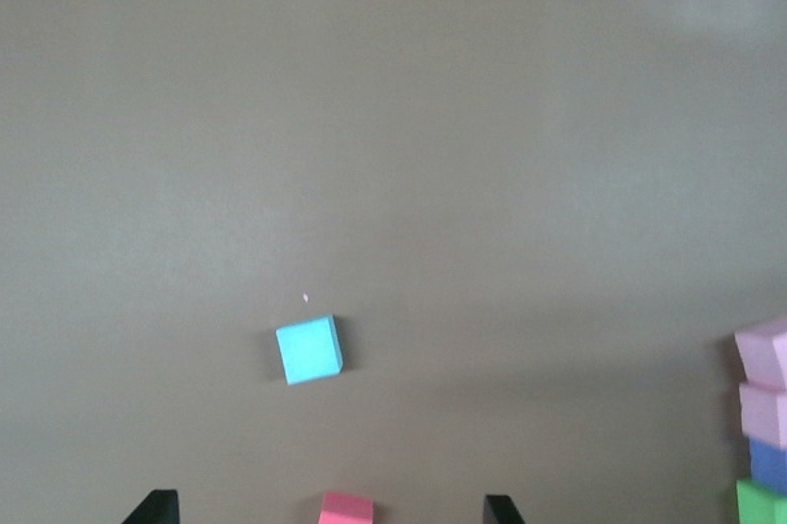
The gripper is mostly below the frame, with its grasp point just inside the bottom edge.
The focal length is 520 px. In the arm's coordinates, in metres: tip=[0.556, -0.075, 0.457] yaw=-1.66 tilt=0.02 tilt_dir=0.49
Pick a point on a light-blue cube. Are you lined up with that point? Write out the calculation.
Light-blue cube: pixel (311, 354)
Going straight down, the gripper lands at: (361, 350)
Offset right in the image ≈ -0.053 m
Offset up in the image ≈ 0.004 m
Image right, in the arm's axes = (cos(yaw), sin(yaw)) = (cos(-1.66), sin(-1.66)) = (-0.089, -0.996)
Image up, in the arm's axes = (-sin(yaw), cos(yaw)) = (0.996, -0.089)
Move = offset right × image right + offset up × image up = -0.053 × (-0.089, -0.996) + 0.004 × (0.996, -0.089) = (0.009, 0.052) m
Target = tip + move = (0.556, -0.075) + (0.009, 0.052) = (0.565, -0.023) m
Length of the move = √(0.009² + 0.052²) = 0.053 m
Lined up (within 0.02 m)? 0.053 ≥ 0.02, so no
